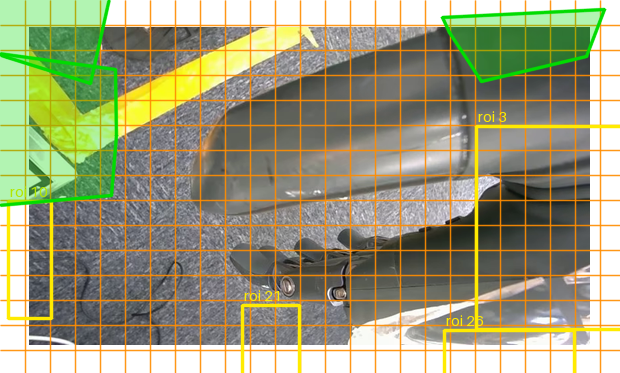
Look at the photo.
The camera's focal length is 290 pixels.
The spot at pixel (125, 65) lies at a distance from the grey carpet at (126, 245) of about thirty-five centimetres.
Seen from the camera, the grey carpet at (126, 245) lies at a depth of fifty-eight centimetres.
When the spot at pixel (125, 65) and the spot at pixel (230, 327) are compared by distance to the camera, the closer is the spot at pixel (125, 65).
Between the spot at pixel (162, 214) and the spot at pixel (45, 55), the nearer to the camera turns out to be the spot at pixel (45, 55).
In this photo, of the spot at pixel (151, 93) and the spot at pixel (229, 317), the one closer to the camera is the spot at pixel (151, 93).
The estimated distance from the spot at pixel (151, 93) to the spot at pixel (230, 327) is sixty centimetres.
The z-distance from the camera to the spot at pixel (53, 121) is forty-seven centimetres.
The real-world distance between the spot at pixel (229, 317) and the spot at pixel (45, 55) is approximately sixty-six centimetres.
